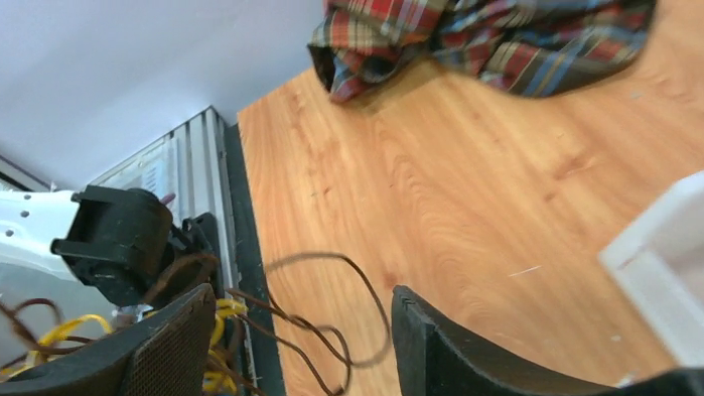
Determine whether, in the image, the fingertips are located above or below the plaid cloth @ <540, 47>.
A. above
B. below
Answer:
B.
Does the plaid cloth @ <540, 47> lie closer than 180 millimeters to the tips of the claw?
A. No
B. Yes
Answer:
A.
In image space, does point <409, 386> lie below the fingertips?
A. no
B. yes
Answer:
B.
